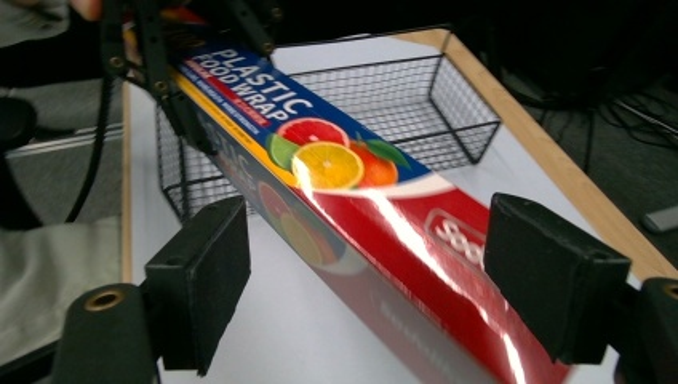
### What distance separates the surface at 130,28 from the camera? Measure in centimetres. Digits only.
19.7

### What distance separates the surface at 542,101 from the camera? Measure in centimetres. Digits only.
154.3

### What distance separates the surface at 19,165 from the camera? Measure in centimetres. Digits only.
120.0

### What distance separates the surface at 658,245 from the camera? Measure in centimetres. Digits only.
118.0

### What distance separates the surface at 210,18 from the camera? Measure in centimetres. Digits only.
23.6

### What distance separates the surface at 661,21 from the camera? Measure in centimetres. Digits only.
118.0

